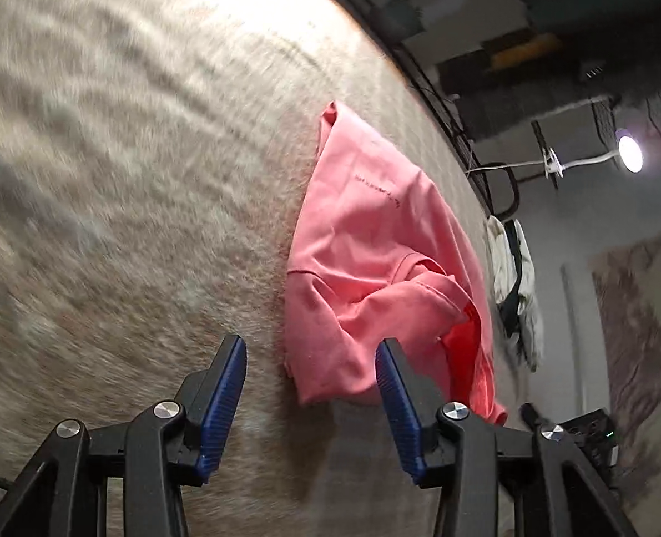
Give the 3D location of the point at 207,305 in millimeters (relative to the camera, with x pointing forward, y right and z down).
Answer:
(132, -50, 15)

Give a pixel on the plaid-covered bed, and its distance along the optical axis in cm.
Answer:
[86, 186], 10.2 cm

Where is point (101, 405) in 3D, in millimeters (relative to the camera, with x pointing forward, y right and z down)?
(89, -75, 47)

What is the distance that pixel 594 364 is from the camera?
1010 mm

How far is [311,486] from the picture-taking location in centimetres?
14.7

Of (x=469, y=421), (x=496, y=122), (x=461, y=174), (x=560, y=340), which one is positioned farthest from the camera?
(x=560, y=340)

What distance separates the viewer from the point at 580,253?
127.6cm

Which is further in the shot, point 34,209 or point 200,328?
point 200,328

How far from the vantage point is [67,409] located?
0.079 m

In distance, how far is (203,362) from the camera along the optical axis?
124 millimetres

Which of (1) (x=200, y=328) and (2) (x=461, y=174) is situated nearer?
(1) (x=200, y=328)

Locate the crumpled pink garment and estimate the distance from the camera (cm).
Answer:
[374, 263], 20.4 cm

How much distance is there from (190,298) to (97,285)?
38mm

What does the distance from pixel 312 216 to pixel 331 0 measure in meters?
0.347

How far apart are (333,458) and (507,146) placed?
5.921 feet

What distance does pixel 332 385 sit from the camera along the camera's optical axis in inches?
5.72

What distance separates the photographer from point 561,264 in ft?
4.356

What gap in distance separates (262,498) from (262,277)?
10.4 centimetres

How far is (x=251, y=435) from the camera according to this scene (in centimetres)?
13.1
